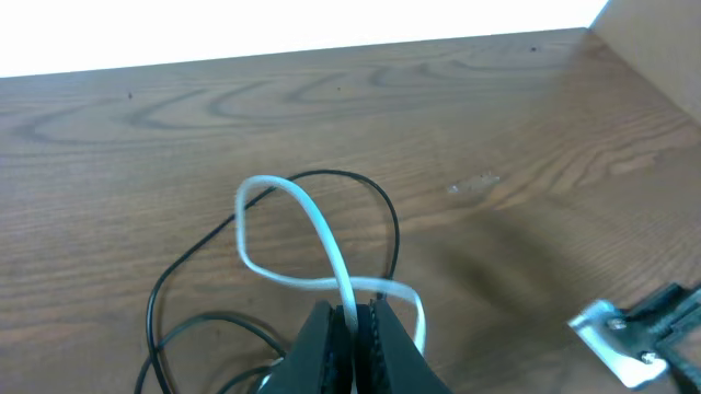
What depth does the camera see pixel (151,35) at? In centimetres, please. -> 46.1 cm.
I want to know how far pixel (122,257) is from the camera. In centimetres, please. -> 33.5 cm.
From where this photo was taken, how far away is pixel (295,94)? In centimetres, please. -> 49.9 cm.
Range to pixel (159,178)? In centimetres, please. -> 38.9 cm.
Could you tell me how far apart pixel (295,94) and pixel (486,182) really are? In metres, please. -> 0.287 m.
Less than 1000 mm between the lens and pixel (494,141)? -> Yep.
